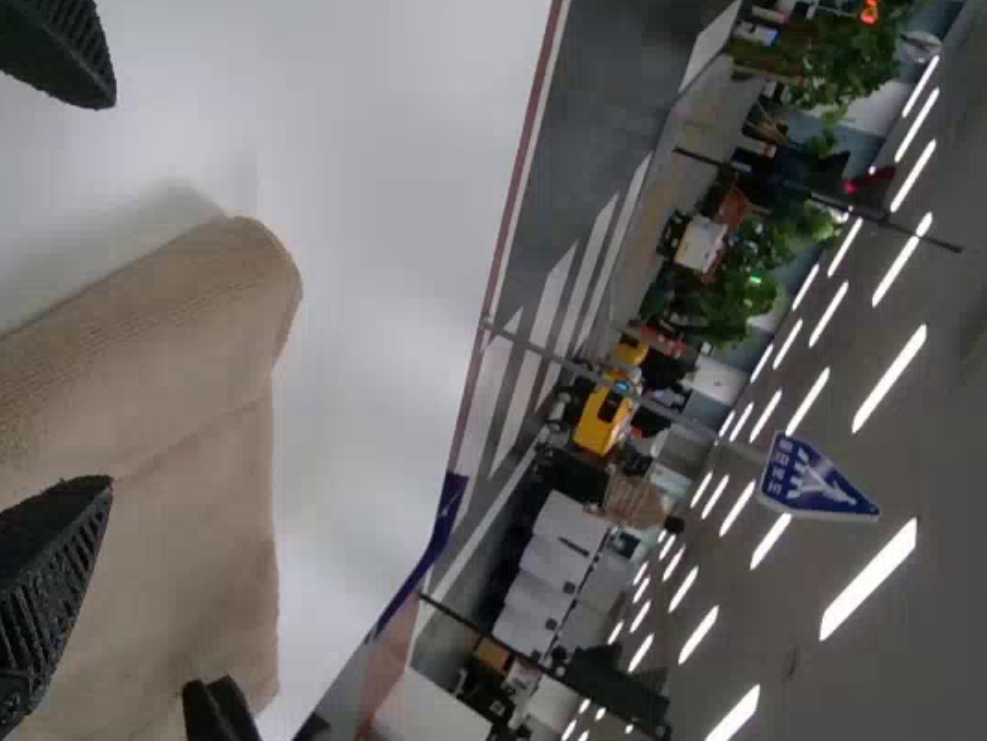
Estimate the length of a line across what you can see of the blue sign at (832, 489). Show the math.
Actual size ≈ 50.1 cm
Edge pixels: (766, 467), (873, 503)
Size in the image = √((873 − 766)² + (503 − 467)²) = 113 px
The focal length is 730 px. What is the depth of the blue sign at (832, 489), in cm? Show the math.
Depth = focal length × actual size / size in the image = 730 × 50.1 / 113 = 323.7 cm
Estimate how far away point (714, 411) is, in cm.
1034.0
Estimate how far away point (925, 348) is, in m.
5.667
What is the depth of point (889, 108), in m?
8.821
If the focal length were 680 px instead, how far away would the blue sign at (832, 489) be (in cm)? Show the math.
Depth = focal length × actual size / size in the image = 680 × 50.1 / 113 = 301.5 cm
